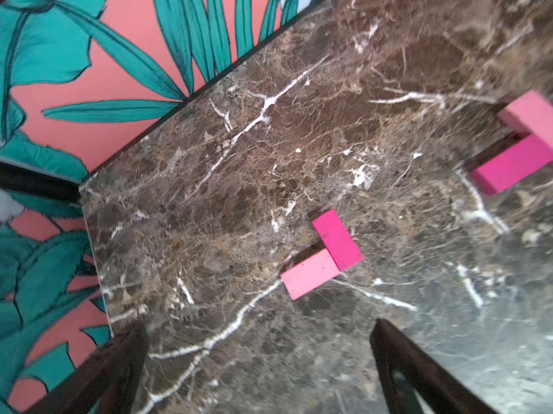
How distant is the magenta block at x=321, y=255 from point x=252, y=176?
roughly 13.4 cm
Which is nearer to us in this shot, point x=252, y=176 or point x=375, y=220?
point x=375, y=220
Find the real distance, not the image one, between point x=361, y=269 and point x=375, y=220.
roughly 5.4 cm
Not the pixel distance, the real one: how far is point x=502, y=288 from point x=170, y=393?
roughly 38.0 cm
